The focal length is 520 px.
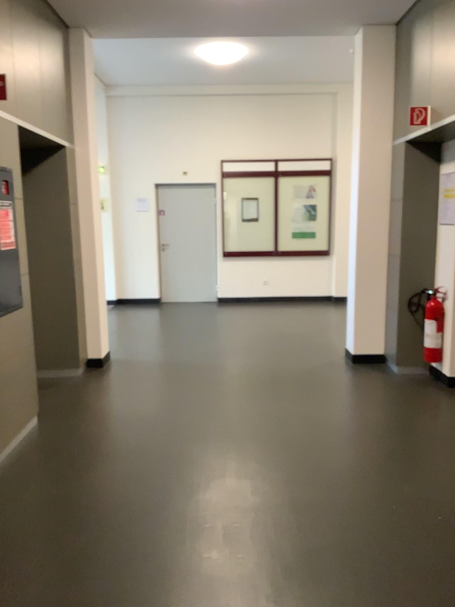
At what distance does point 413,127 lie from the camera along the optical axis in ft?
13.3

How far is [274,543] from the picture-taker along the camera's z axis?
2.32m

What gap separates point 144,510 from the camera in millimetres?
2593

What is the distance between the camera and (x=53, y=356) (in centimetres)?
463

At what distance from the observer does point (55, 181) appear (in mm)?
4581

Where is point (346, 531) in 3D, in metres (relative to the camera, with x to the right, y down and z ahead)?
(0.55, 1.06, 2.41)

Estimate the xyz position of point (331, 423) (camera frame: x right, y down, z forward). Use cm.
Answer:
(74, 85, 365)

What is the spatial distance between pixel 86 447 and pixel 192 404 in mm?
975

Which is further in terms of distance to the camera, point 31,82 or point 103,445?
point 31,82

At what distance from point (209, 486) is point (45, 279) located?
8.54 feet

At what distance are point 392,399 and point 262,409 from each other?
3.48 feet

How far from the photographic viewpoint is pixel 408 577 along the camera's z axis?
83.1 inches

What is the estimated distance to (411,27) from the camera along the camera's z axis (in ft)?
13.9

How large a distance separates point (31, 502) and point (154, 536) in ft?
2.38

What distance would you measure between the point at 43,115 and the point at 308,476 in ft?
10.7

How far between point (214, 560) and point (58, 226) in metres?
3.31

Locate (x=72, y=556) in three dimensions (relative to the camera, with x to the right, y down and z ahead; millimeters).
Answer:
(-676, 1100, 2261)

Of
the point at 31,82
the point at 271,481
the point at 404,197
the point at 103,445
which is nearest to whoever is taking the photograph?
the point at 271,481

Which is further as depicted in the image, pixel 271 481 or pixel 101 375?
pixel 101 375

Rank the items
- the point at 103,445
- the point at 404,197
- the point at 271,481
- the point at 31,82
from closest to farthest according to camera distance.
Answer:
the point at 271,481 < the point at 103,445 < the point at 31,82 < the point at 404,197

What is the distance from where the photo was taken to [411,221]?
4.56m

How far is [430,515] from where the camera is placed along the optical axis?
8.30 feet

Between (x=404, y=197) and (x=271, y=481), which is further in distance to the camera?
(x=404, y=197)
